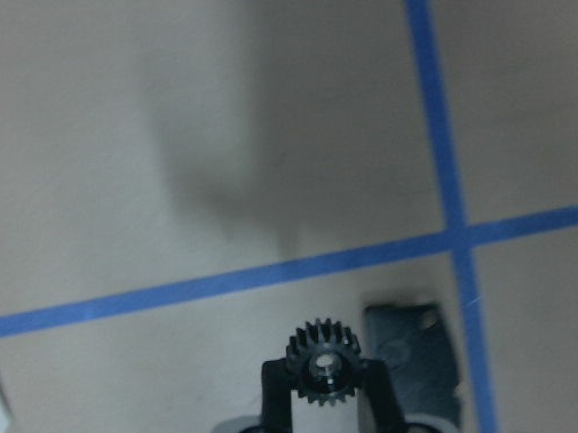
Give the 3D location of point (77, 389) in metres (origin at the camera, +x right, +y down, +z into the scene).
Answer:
(-0.098, 0.080, 0.247)

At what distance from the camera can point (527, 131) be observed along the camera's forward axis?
0.23 metres

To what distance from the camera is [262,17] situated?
8.46 inches

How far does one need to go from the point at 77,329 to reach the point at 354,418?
0.447 feet

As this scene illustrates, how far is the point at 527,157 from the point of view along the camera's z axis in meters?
0.23

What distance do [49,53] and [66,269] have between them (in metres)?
0.09

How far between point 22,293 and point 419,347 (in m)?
0.18

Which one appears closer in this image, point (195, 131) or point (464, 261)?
point (195, 131)

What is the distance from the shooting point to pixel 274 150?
0.746 feet

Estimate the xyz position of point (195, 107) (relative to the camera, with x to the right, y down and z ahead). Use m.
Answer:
(-0.039, -0.046, 0.221)

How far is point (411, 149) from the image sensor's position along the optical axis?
0.23 m

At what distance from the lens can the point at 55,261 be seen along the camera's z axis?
23.3cm

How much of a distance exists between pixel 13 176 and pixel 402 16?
0.580 feet

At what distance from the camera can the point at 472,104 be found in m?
0.23

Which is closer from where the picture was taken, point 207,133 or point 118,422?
point 207,133

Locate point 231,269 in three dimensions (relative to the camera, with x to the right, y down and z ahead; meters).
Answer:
(-0.026, 0.024, 0.238)

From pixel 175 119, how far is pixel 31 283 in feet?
0.32

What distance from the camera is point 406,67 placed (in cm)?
22.3

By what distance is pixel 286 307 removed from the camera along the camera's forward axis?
24.4 cm

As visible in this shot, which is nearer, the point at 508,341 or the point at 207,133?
the point at 207,133

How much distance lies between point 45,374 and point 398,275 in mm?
168
